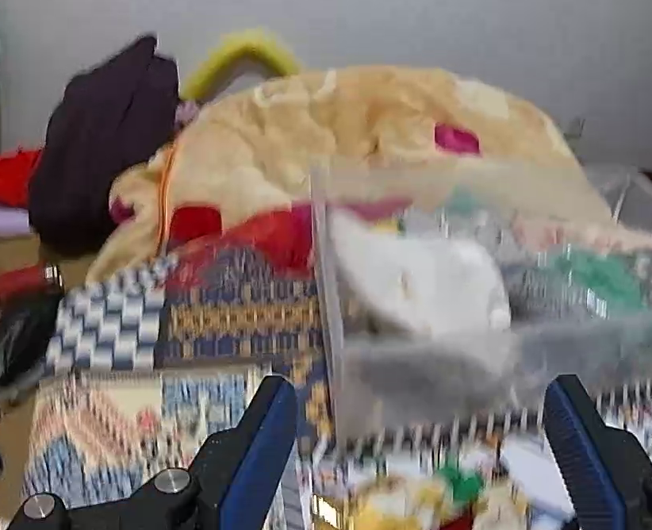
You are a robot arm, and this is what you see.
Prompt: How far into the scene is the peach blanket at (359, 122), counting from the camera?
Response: 79.4 centimetres.

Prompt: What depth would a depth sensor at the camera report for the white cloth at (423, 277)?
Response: 25.7 centimetres.

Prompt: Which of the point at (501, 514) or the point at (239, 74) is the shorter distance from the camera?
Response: The point at (501, 514).

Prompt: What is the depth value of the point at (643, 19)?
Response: 147.1 centimetres.

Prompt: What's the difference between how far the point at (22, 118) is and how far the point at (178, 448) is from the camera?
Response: 120.9 centimetres.

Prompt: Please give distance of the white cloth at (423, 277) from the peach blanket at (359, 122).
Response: 58.9 centimetres.

